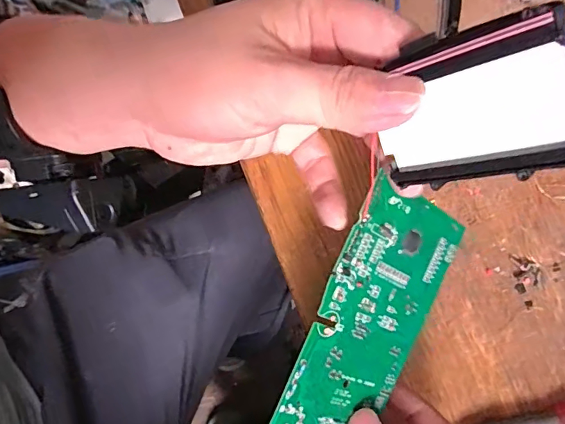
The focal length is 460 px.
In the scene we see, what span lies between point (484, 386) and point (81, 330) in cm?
33.8

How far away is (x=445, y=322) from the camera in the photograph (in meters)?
0.305

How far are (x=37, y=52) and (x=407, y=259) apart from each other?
19.7 centimetres

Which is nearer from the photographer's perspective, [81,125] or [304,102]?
[304,102]

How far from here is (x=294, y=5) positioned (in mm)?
181

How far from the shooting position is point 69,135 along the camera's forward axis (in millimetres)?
224

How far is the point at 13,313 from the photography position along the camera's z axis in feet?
1.346

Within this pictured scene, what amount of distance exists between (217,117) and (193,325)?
324mm

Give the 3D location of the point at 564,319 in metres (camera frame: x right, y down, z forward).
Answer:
(0.191, 0.073, 0.309)

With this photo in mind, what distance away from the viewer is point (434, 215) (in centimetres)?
23.7

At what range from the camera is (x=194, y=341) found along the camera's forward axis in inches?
18.27

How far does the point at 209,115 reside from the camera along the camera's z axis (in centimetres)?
18.1

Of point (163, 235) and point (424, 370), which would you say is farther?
point (163, 235)

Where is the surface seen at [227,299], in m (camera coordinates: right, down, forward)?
(-0.057, 0.092, 0.479)

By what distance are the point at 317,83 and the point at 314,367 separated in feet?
0.412

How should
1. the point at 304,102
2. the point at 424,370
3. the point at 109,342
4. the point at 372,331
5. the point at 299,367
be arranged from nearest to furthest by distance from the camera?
the point at 304,102 → the point at 299,367 → the point at 372,331 → the point at 424,370 → the point at 109,342

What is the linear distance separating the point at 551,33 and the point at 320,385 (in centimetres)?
16.6

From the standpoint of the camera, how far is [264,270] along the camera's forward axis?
48.7cm

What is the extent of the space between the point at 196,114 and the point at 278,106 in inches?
1.32

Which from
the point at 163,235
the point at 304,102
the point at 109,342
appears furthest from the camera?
the point at 163,235

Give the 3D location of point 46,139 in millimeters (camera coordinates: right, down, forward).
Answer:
(-116, -35, 228)

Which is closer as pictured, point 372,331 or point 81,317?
point 372,331

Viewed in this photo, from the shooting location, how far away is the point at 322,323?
0.209m
